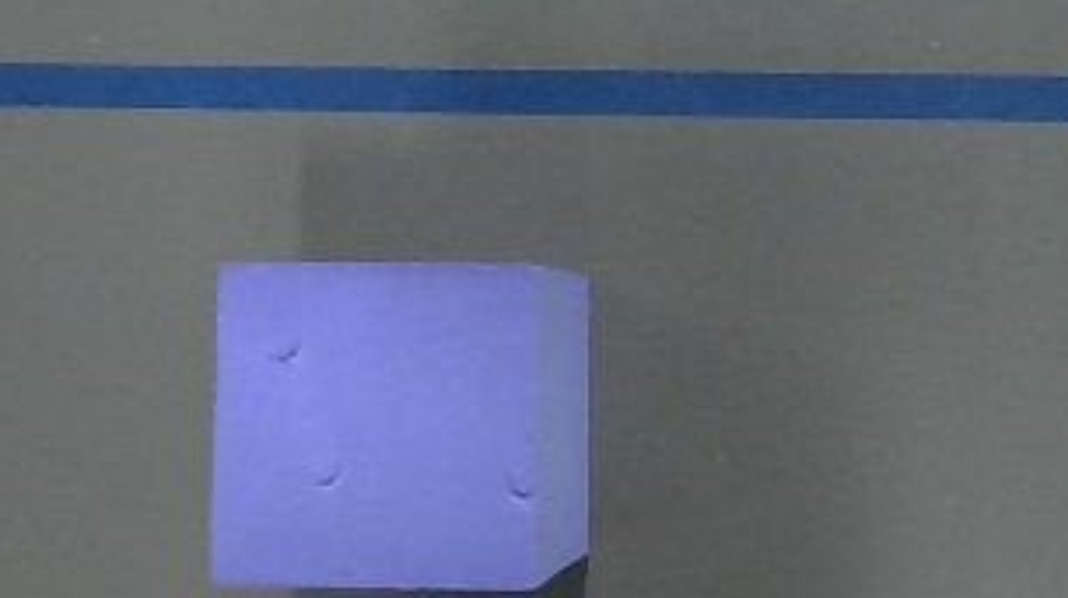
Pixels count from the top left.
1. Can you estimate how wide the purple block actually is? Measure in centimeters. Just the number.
7.4
